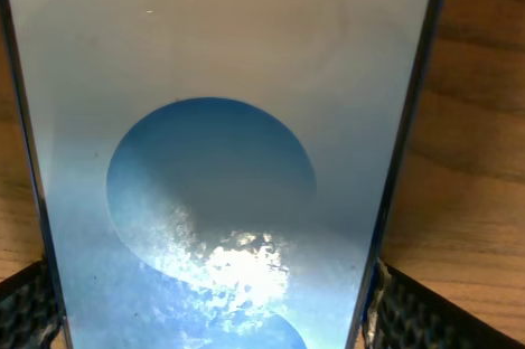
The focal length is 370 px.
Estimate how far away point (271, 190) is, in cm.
7.6
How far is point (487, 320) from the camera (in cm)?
9.9
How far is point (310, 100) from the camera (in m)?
0.069
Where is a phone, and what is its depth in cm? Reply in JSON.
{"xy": [217, 68], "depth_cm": 6.7}
